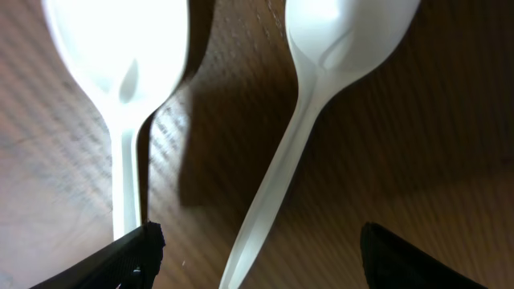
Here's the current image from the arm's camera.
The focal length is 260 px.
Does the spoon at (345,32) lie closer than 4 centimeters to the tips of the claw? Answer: nope
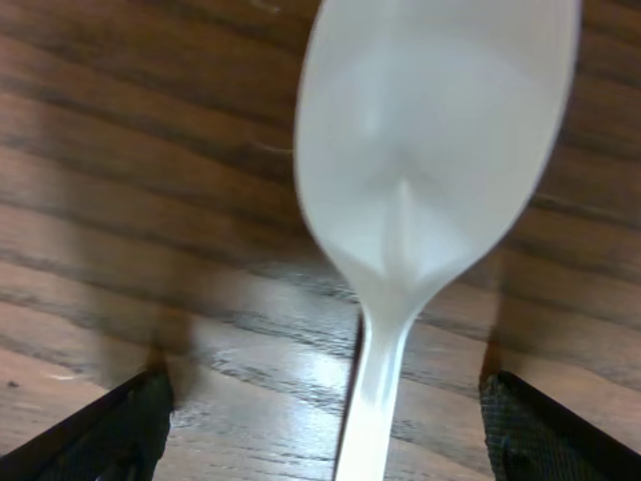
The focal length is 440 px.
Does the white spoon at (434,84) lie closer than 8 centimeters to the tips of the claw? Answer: yep
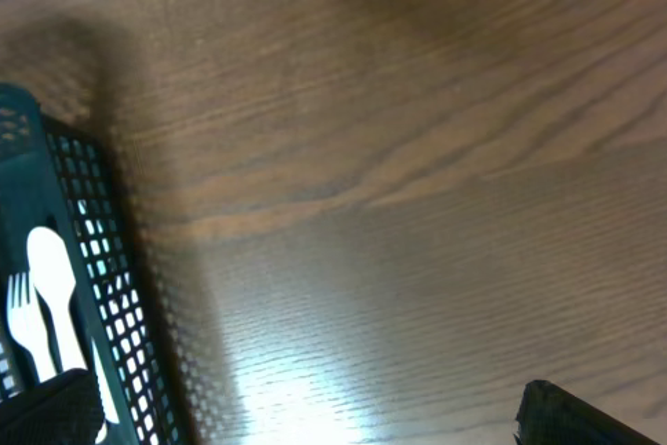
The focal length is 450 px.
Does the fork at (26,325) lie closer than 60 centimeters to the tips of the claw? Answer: yep
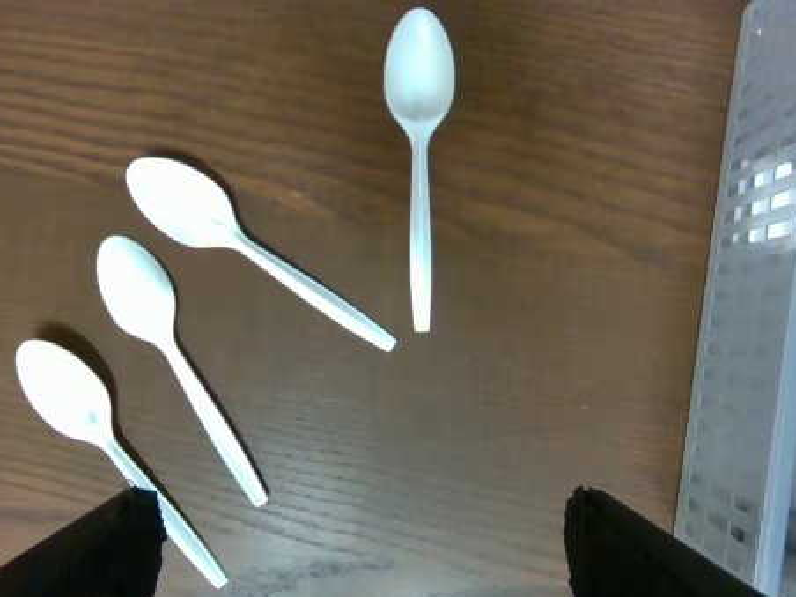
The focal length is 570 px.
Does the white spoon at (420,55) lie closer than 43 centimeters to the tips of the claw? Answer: yep
